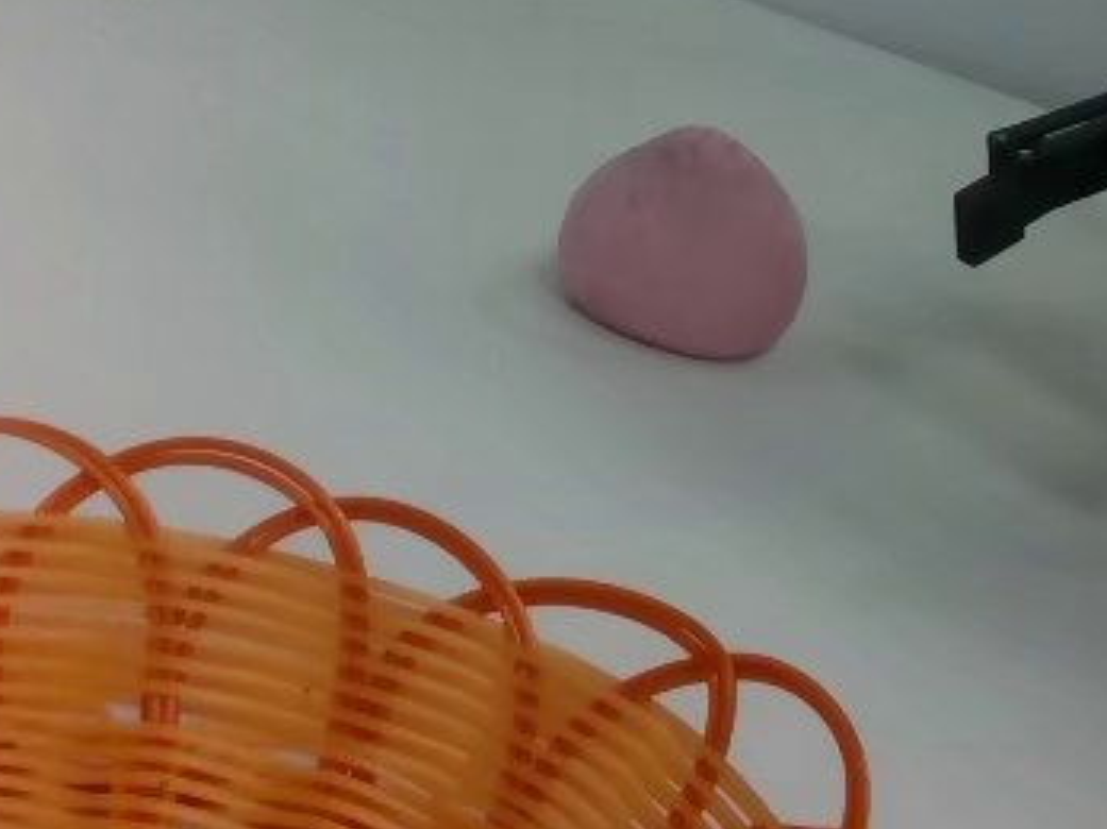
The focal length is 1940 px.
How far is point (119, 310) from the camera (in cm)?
42.7
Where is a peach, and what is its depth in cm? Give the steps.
Location: (687, 243)
Endpoints: (576, 195), (804, 286)
Size in pixels = sqrt((804 - 576)^2 + (286 - 195)^2) = 245 px
Actual size ≈ 6.3 cm
Distance = focal length * actual size / size in pixels = 1940 * 6.3 / 245 = 49.9 cm
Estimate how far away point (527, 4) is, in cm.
79.4
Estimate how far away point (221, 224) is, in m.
0.489
